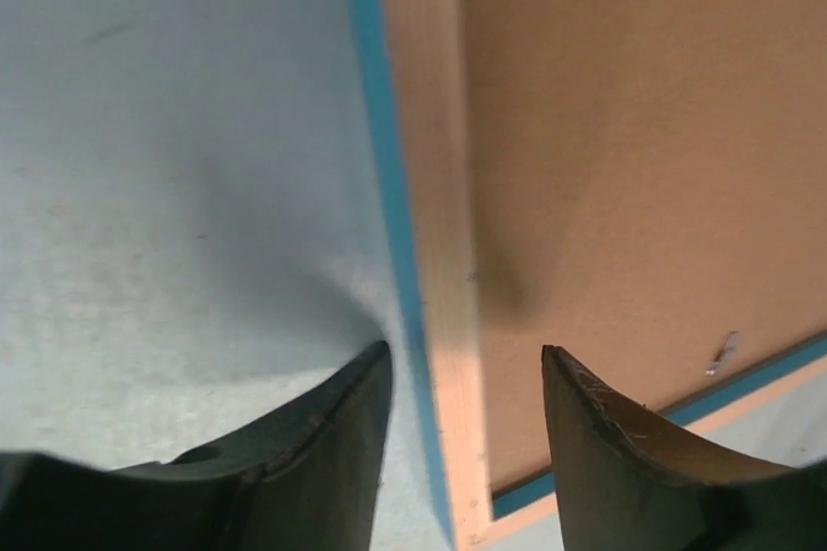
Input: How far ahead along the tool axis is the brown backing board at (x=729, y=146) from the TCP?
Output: 58mm
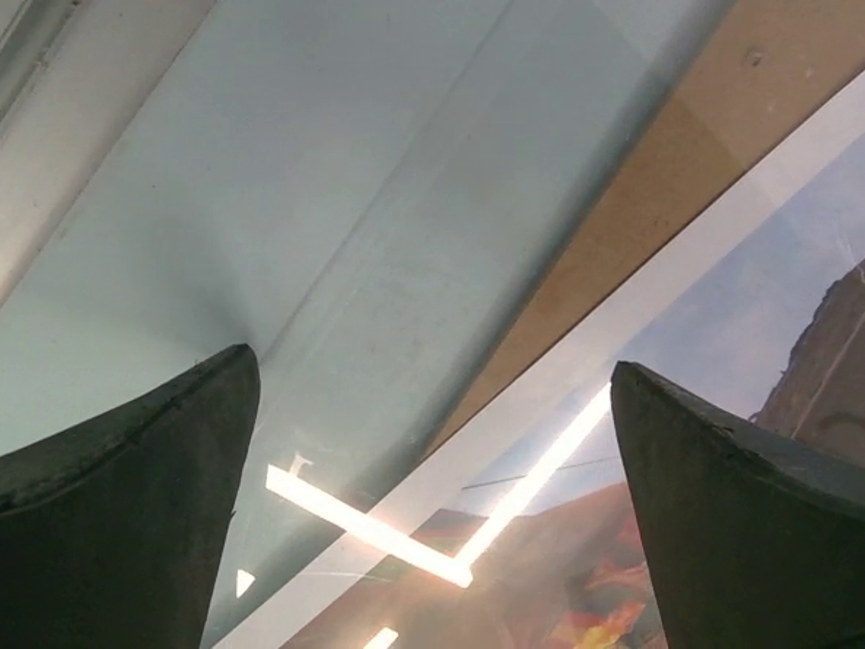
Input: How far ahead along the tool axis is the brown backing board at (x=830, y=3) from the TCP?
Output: 66mm
